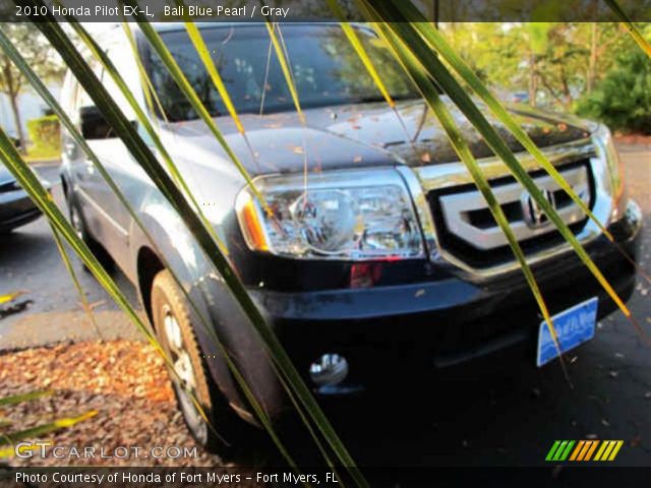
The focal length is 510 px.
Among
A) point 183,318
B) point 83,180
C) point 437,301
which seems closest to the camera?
point 437,301

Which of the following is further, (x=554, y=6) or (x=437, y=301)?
(x=437, y=301)

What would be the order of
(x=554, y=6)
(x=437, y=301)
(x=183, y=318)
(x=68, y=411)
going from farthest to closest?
(x=68, y=411) > (x=183, y=318) > (x=437, y=301) > (x=554, y=6)

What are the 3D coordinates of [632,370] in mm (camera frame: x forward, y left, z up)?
(2541, -1534, -634)

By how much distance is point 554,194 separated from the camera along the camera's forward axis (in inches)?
78.1

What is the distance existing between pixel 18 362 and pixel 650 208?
620 cm

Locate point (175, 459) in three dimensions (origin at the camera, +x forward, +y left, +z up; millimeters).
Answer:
(2078, 614, -880)

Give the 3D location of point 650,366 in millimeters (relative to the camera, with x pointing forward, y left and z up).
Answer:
(2562, -1640, -618)

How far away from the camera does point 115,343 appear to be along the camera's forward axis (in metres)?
3.08

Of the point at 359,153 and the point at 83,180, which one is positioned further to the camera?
the point at 83,180

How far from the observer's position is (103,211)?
9.84 feet

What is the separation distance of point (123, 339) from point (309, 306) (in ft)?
6.71

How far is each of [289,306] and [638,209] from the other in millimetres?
1838

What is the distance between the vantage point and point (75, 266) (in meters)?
4.98

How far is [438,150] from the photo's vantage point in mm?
1734

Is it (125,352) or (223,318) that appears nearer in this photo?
(223,318)

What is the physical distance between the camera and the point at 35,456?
2072 mm

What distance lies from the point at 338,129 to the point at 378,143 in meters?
0.27

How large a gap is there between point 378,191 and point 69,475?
1625mm

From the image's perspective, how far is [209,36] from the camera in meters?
2.60

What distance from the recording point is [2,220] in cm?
499

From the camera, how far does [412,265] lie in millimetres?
1612

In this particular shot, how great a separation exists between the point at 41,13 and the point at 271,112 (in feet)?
7.18
